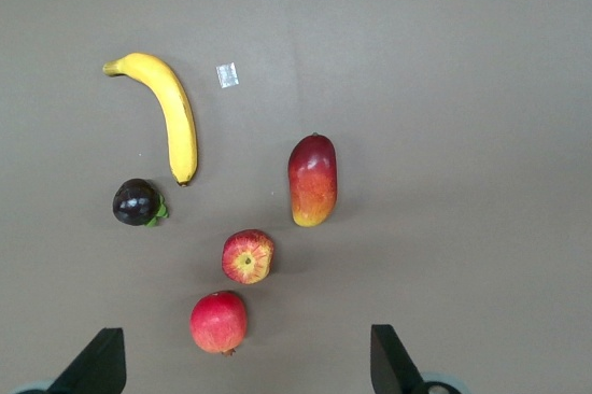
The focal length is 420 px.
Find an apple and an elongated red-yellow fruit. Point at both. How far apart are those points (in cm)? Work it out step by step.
Apple: pixel (248, 249), depth ≈ 53.6 cm
Elongated red-yellow fruit: pixel (312, 176), depth ≈ 51.6 cm
Gap across the image ≈ 12.4 cm
Depth gap = 53.6 - 51.6 = 2.0 cm
Total distance = √(gap across the image² + depth gap²) = √(12.4² + 2.0²) = 12.6 cm
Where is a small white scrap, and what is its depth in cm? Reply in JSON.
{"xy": [226, 71], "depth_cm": 55.6}
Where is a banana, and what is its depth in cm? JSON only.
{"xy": [142, 68], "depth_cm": 53.5}
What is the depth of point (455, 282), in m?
0.59
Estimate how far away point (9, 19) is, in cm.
55.4
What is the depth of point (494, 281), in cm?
58.6
